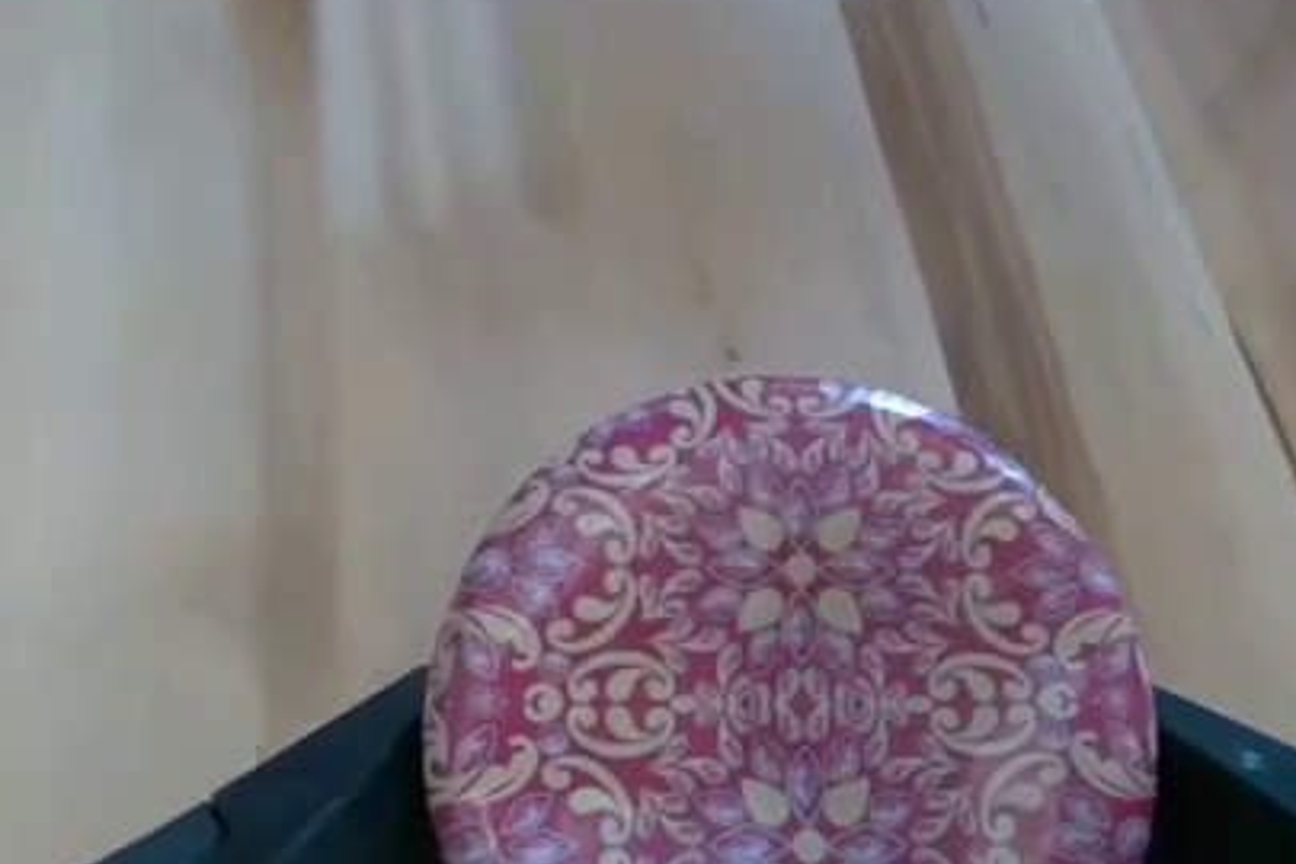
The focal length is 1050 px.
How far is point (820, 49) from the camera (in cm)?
17.2
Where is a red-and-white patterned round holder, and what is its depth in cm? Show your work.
Position in the image: (788, 724)
Endpoints: (427, 739), (1153, 739)
Apparent span = 1153 − 427 = 726 px
Real span ≈ 5.9 cm
Depth = focal length × real span / apparent span = 1050 × 5.9 / 726 = 8.5 cm
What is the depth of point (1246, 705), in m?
0.133
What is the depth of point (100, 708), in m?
0.132
